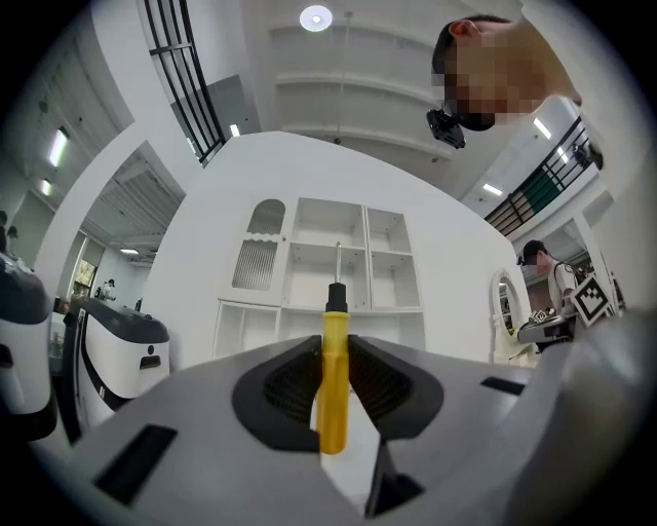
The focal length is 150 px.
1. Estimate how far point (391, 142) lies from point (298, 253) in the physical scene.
distance from point (298, 253) to point (391, 142) is roughly 487.4 cm
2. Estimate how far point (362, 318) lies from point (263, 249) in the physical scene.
distance from point (263, 249) to point (362, 318) is roughly 69.5 cm
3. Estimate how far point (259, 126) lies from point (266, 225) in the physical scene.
distance from point (266, 225) to point (259, 126) is roughly 380.1 cm
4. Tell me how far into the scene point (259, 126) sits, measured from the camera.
The distance between the lens and point (259, 126) is 273.5 cm.
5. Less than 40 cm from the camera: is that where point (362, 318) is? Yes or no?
No.
